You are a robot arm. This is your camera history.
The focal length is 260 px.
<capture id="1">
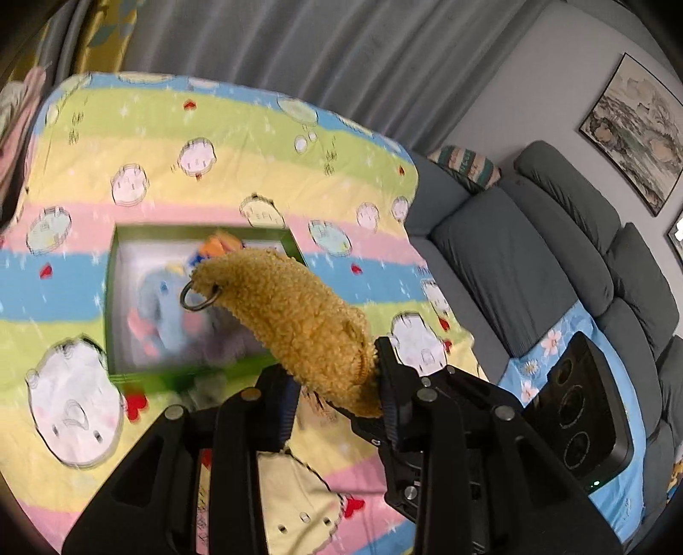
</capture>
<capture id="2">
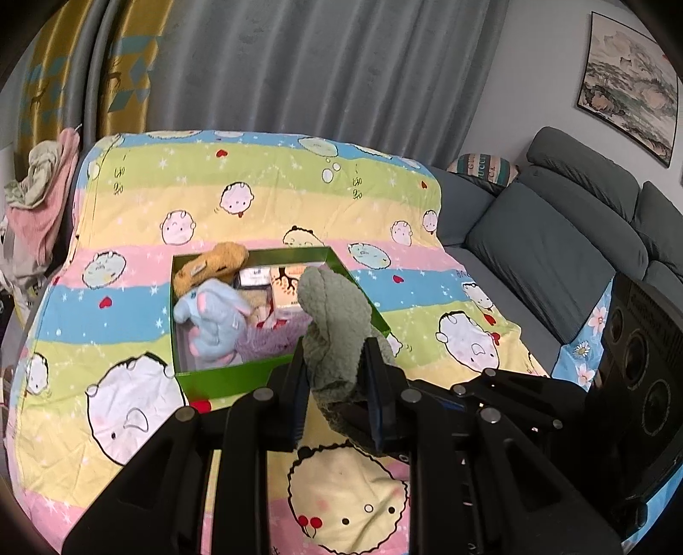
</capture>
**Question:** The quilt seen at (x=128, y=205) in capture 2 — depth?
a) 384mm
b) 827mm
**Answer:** a) 384mm

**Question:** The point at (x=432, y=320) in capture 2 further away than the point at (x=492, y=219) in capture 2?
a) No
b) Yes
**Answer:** a) No

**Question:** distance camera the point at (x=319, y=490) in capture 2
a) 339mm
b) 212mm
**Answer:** b) 212mm

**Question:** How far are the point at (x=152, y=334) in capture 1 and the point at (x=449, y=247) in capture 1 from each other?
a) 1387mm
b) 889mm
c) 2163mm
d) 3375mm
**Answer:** b) 889mm

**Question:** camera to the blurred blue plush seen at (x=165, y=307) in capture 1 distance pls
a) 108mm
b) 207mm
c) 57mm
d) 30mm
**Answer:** b) 207mm

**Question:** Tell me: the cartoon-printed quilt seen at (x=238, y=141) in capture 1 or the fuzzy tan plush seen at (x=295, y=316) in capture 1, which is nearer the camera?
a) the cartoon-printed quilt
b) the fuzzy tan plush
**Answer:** b) the fuzzy tan plush

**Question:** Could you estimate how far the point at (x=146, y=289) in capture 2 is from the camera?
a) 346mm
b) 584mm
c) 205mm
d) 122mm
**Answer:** a) 346mm

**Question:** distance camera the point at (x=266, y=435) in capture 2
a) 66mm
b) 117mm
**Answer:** a) 66mm

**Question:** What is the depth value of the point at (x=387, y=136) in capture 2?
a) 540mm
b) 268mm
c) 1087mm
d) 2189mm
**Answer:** c) 1087mm

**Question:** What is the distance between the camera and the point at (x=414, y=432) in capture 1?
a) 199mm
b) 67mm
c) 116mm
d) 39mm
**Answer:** b) 67mm

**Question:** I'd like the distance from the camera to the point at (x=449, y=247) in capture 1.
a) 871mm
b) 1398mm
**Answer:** a) 871mm

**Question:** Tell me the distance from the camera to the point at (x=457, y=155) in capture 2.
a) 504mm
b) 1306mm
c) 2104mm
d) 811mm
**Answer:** b) 1306mm

